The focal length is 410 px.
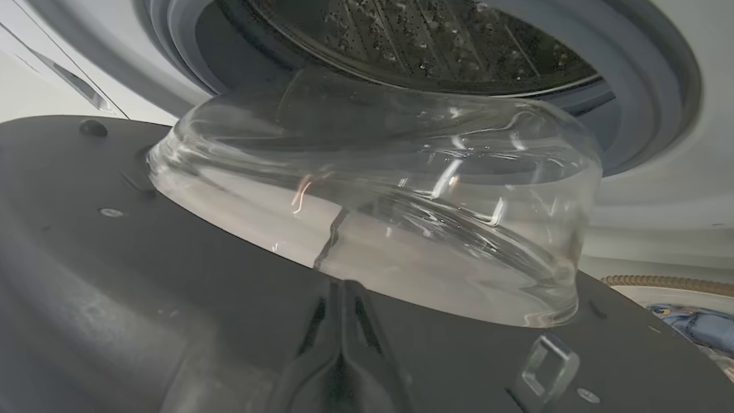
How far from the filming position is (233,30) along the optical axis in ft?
0.970

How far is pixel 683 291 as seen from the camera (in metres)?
0.416

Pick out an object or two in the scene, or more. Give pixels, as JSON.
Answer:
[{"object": "steel drum", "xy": [410, 30]}, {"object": "grey gasket", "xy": [633, 72]}, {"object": "glass bowl", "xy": [378, 203]}, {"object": "door", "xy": [130, 327]}]

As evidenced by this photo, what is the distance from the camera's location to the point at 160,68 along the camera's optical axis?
284 mm

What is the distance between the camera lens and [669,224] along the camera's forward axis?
0.333 meters

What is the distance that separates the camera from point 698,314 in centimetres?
42.3

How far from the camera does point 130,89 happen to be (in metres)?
0.320

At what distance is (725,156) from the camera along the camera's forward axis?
207 millimetres

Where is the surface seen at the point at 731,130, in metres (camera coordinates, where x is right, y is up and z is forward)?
(0.152, 0.032, 0.180)

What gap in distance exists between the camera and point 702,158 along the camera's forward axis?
218 mm
